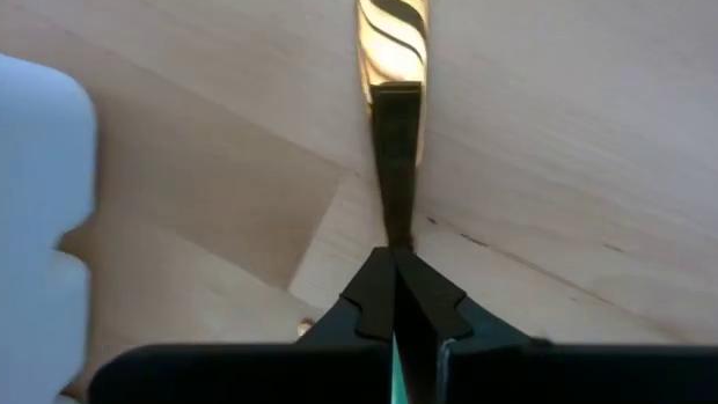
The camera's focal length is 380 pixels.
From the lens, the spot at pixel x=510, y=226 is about 11.7 cm away.
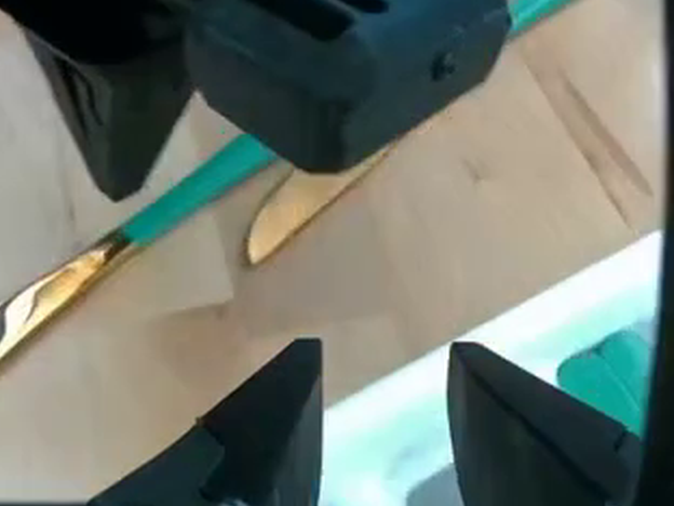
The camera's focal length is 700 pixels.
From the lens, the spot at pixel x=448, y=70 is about 11.9 cm away.
